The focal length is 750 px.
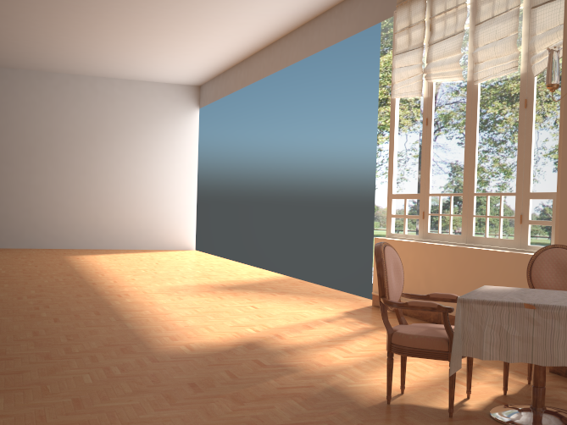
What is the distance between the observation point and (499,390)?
468cm

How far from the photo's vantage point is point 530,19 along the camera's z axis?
6395 millimetres

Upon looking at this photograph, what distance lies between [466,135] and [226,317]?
297 cm

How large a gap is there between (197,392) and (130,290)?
529 cm

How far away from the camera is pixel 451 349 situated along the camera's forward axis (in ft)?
13.2

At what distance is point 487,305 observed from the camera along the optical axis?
12.5ft

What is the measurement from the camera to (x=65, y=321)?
7.02m

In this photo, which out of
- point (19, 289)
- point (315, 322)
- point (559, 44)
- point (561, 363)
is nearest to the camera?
point (561, 363)

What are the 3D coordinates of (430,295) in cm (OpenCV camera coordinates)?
(90, 51, 456)

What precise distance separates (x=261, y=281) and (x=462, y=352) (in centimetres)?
749

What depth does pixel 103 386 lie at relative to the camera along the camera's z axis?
457 cm

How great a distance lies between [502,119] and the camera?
265 inches

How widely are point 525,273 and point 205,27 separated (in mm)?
7874

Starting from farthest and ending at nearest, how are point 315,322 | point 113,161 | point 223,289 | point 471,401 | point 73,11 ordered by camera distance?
point 113,161, point 73,11, point 223,289, point 315,322, point 471,401

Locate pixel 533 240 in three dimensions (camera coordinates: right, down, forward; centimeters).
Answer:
(212, 23, 627)

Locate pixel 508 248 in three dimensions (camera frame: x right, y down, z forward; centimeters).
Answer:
(200, 32, 657)

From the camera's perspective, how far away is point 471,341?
383 cm

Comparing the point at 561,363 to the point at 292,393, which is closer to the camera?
the point at 561,363

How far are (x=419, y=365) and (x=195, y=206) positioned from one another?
1349 cm

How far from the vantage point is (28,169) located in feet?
56.4

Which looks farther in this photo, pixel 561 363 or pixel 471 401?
pixel 471 401

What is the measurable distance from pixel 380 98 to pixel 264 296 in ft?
22.6

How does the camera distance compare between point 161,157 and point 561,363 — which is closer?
point 561,363
